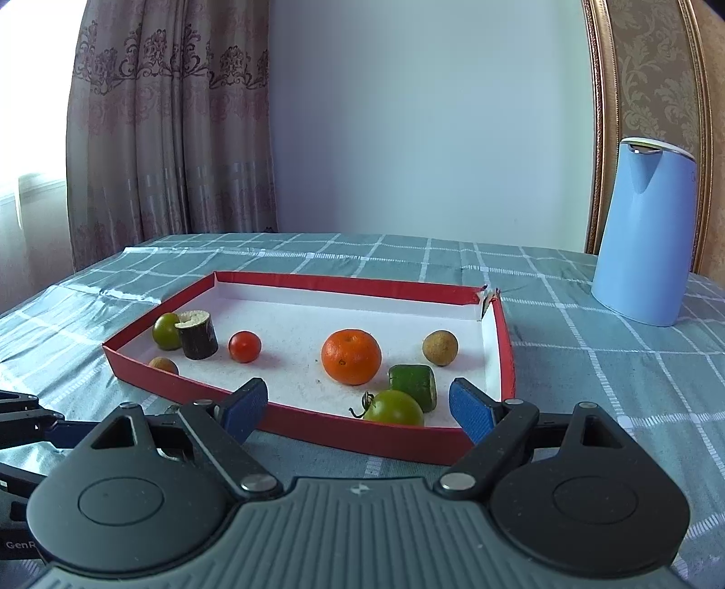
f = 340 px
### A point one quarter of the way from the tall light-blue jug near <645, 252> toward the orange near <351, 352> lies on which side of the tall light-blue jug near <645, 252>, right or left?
left

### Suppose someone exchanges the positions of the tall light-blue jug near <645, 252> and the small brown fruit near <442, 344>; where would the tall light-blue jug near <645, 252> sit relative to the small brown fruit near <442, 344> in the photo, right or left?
left

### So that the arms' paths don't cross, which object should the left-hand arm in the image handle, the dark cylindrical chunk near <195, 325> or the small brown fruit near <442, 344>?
the dark cylindrical chunk

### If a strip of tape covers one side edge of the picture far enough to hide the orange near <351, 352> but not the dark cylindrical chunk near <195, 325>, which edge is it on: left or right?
right

